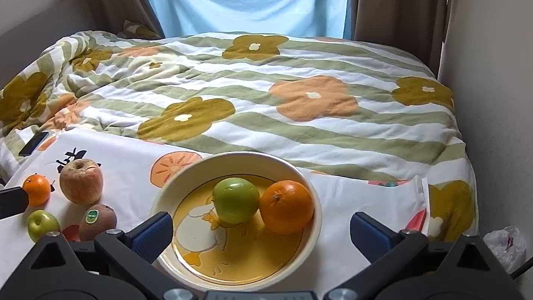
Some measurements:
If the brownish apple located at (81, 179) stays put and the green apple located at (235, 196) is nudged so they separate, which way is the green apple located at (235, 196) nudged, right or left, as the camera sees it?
right

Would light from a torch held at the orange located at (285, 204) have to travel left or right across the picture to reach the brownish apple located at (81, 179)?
left

